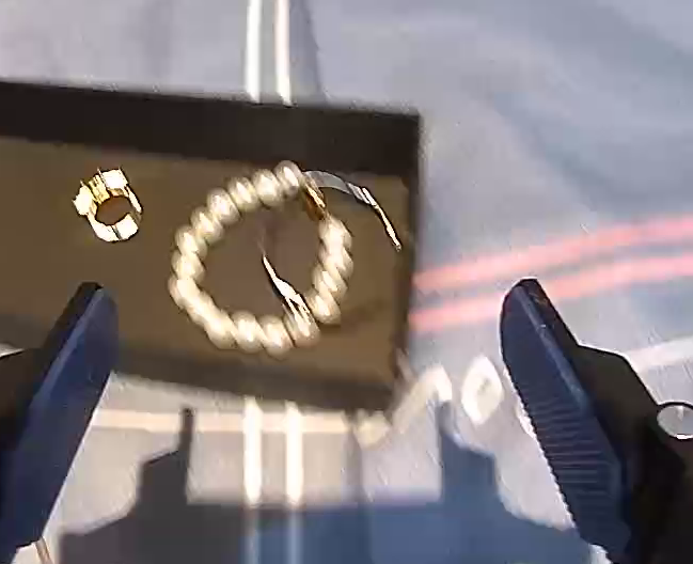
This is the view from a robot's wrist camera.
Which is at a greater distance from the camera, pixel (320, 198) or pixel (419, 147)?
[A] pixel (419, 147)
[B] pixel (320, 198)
B
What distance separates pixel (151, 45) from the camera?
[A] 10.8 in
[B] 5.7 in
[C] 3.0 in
A
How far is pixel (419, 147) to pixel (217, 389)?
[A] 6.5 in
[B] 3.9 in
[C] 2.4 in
B
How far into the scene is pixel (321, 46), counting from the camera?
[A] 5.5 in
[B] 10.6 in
B
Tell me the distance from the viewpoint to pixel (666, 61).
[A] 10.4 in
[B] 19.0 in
A
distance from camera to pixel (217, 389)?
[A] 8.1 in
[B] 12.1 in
A
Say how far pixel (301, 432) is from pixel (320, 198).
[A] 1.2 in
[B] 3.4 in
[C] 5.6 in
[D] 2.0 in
B
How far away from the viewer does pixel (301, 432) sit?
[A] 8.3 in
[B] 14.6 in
A
